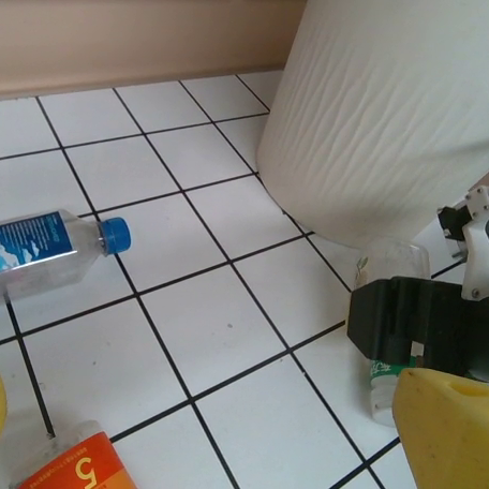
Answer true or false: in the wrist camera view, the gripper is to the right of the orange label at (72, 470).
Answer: True.
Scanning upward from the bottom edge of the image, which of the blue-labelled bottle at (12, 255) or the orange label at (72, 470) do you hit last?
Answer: The blue-labelled bottle.
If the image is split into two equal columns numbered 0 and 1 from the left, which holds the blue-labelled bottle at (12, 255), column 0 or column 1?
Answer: Column 0.
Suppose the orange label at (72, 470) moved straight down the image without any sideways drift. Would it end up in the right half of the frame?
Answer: No.
